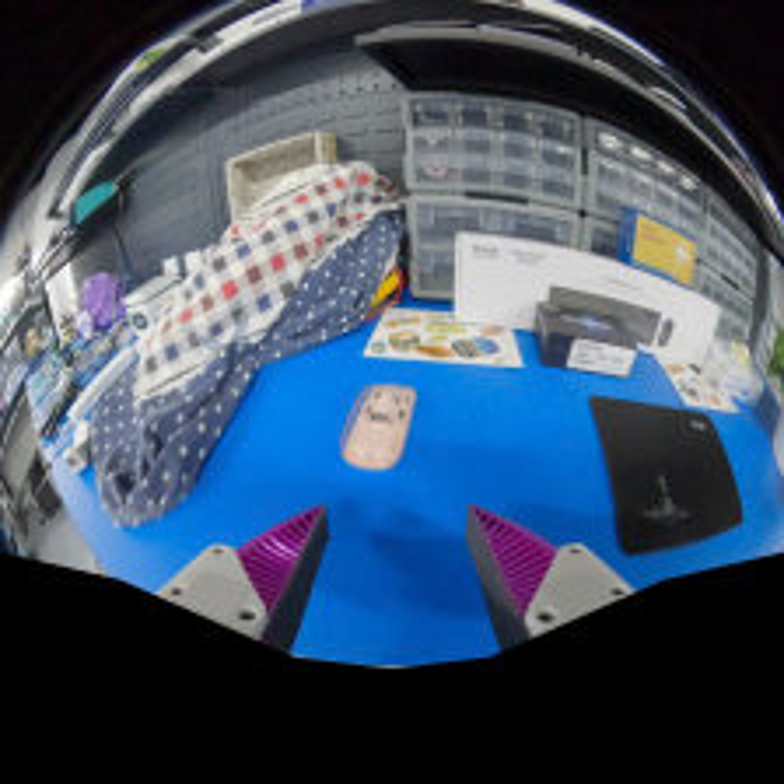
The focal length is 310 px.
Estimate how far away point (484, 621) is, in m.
0.15
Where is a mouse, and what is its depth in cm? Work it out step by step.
Position in the image: (376, 428)
Opposite edges: (347, 418), (408, 434)
Span in the image = sqrt((408 - 347)^2 + (434 - 418)^2) = 63 px
Physical span: about 6.2 cm
Depth = focal length * physical span / span in the image = 310 * 6.2 / 63 = 30.5 cm
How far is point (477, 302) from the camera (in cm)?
43.7
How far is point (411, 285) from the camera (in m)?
0.52
